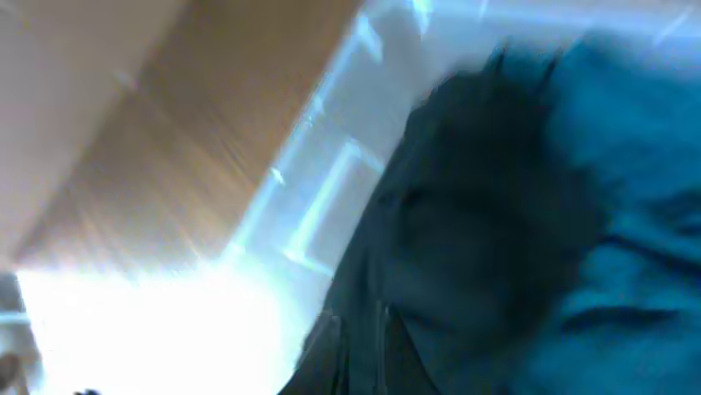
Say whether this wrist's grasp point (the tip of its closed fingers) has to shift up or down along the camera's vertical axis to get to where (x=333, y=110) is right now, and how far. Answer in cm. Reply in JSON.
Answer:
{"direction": "up", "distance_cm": 9.4}

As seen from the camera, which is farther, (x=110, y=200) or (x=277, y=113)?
(x=110, y=200)

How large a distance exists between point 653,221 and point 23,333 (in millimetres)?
815

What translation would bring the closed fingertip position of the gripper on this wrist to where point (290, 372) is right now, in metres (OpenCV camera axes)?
(-0.054, 0.135, 0.246)

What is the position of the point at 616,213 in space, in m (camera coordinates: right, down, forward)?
(0.167, 0.011, 0.219)

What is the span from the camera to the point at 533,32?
1.115ft

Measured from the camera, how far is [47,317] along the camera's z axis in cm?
55.9

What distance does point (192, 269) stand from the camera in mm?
450

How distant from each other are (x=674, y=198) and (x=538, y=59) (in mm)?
124

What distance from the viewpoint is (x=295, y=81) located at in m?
0.477

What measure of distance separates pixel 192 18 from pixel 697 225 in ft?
2.444

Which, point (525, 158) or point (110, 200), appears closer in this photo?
point (525, 158)

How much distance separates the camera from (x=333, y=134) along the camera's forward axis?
0.830ft

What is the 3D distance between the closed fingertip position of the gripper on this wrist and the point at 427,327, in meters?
0.121

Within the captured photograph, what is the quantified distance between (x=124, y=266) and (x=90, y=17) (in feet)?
1.276

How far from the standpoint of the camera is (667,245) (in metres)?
0.202

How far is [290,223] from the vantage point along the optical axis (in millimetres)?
254

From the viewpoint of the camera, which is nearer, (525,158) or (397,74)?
(525,158)

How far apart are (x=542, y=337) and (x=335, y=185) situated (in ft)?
0.535

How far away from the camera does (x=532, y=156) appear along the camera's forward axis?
0.236 metres

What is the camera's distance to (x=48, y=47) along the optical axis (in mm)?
533

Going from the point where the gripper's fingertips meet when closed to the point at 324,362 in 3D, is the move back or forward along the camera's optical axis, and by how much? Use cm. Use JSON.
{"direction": "back", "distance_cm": 3.0}

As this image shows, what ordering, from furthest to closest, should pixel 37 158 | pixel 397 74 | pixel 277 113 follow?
pixel 37 158, pixel 277 113, pixel 397 74

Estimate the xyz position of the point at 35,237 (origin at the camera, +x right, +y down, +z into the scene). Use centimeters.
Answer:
(-57.8, 7.7, 65.2)

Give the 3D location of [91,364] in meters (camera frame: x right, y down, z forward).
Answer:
(-0.347, 0.228, 0.477)

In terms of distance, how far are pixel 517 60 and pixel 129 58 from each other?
63.3 cm

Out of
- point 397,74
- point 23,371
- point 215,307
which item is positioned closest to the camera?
point 397,74
